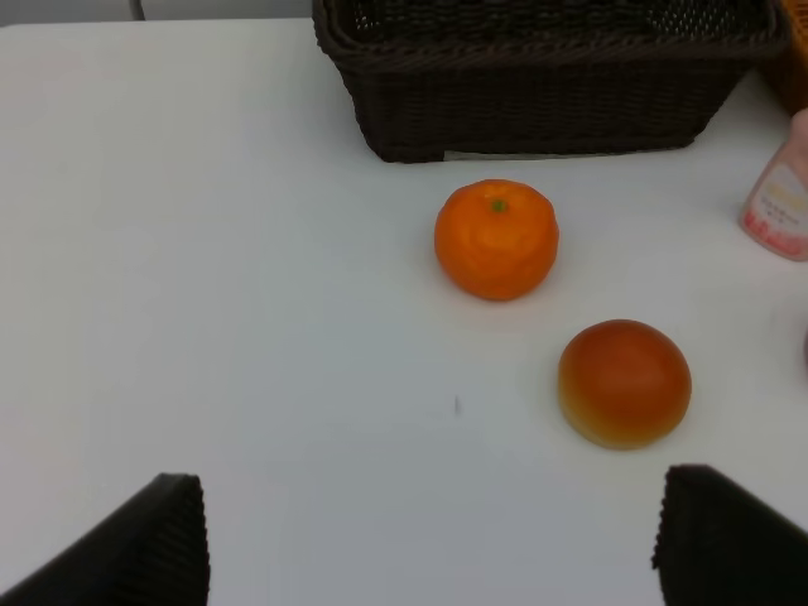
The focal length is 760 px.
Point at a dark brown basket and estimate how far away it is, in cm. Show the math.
Pixel: (542, 96)
Opposite edges: (344, 82), (739, 82)
Size in pixels = 739 - 344 = 395 px
Actual size ≈ 23.2 cm
Distance from the camera = focal length · actual size / size in pixels = 760 · 23.2 / 395 = 44.6 cm
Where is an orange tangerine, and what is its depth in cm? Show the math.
Pixel: (498, 239)
Opposite edges: (434, 240), (558, 240)
Size in pixels = 558 - 434 = 124 px
Actual size ≈ 6.8 cm
Distance from the camera = focal length · actual size / size in pixels = 760 · 6.8 / 124 = 41.7 cm
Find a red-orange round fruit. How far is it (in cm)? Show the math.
Pixel: (626, 383)
Opposite edges: (558, 384), (691, 384)
Size in pixels = 691 - 558 = 133 px
Actual size ≈ 6.1 cm
Distance from the camera = focal length · actual size / size in pixels = 760 · 6.1 / 133 = 34.9 cm
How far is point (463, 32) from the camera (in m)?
0.577
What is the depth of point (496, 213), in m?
0.419
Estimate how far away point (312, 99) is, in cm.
53.9
